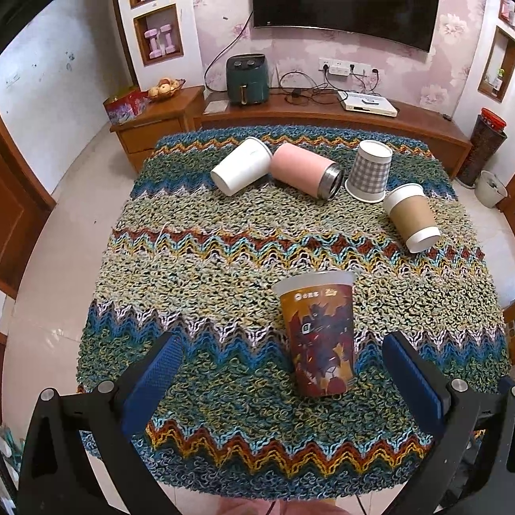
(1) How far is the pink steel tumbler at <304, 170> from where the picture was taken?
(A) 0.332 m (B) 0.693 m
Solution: A
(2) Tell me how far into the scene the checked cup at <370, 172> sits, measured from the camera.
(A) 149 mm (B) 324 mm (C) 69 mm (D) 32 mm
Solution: B
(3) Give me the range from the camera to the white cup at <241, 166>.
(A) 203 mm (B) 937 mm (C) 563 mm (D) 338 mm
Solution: D
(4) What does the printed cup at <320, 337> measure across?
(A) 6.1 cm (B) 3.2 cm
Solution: A
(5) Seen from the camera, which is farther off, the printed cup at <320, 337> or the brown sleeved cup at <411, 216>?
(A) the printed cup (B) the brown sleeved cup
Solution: B
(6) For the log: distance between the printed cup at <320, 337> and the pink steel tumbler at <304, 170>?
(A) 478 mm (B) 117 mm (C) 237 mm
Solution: C
